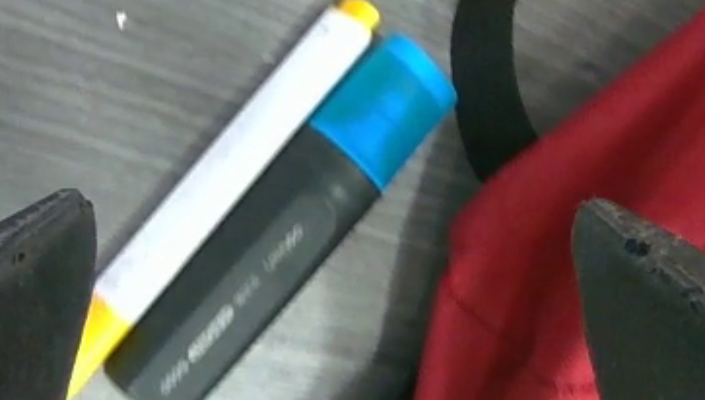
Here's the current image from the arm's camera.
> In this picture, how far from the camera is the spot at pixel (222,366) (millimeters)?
198 millimeters
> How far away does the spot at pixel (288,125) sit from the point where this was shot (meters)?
0.199 meters
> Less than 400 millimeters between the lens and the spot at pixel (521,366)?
yep
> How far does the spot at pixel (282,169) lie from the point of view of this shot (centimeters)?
19.8 centimeters
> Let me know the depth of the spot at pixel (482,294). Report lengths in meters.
0.206 meters
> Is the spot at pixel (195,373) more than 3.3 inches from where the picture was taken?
yep
